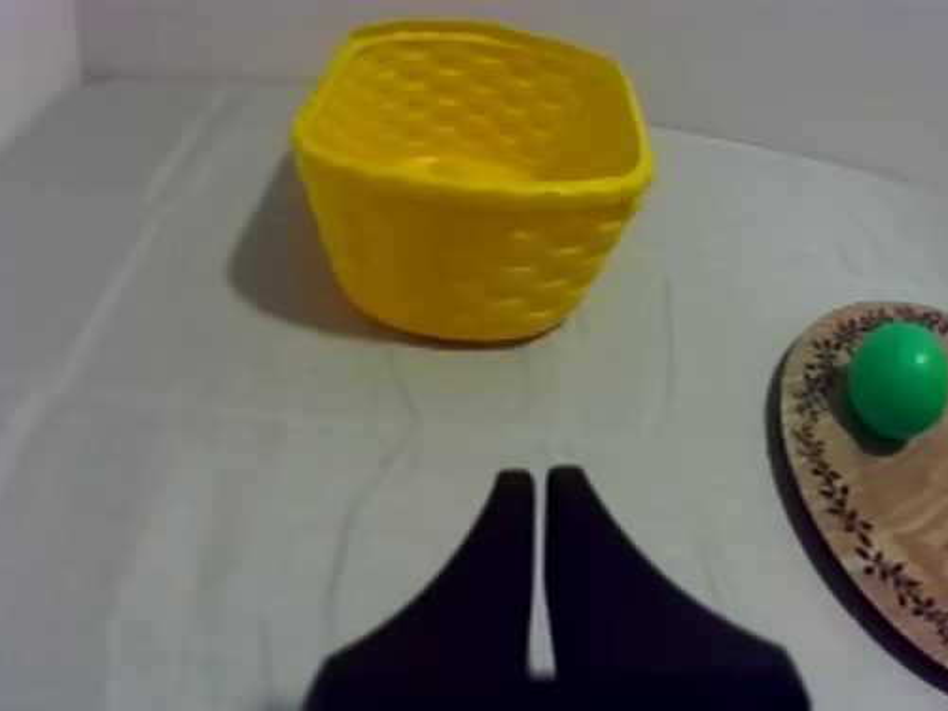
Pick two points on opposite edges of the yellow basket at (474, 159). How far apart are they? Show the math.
Actual size ≈ 17.3 cm
Edges: (293, 138), (625, 222)
Apparent size = √((625 - 293)² + (222 - 138)²) = 342 px
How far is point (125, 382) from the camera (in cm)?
35.2
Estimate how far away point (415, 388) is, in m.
0.385
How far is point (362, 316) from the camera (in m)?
0.420
